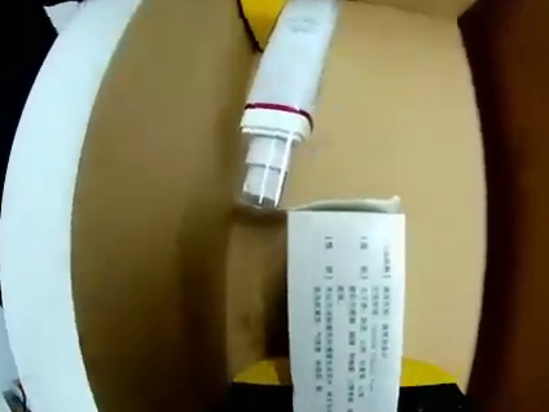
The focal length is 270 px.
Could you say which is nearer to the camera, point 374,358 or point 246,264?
point 374,358

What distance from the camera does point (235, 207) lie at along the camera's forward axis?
13.3 cm

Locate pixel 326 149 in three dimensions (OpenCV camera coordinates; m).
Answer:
(0.025, -0.028, 0.129)

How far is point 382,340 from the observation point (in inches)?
2.22

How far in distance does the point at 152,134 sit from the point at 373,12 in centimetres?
15.6

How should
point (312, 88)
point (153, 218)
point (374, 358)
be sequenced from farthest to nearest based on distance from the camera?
point (312, 88)
point (153, 218)
point (374, 358)

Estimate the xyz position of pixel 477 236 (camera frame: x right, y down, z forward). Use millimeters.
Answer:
(103, 14, 111)

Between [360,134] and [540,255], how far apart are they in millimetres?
107

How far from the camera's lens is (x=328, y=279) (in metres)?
0.06

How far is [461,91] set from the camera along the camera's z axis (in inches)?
4.82

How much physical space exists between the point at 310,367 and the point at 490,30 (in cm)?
20.4

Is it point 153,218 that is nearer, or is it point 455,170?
point 153,218

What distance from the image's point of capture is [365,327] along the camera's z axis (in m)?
0.06

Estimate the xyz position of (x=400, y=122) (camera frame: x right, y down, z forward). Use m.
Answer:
(0.063, -0.045, 0.125)

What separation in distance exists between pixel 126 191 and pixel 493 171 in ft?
0.54

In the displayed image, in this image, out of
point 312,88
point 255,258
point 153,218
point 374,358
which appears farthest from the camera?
point 255,258

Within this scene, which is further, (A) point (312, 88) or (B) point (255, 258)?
(B) point (255, 258)

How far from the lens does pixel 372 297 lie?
2.30 inches

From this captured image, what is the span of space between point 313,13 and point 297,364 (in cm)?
14.4

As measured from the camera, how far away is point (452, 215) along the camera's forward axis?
0.12 meters

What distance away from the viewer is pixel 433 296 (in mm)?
111

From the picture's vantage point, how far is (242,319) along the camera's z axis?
12.5 centimetres

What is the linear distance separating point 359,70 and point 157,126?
4.35 inches
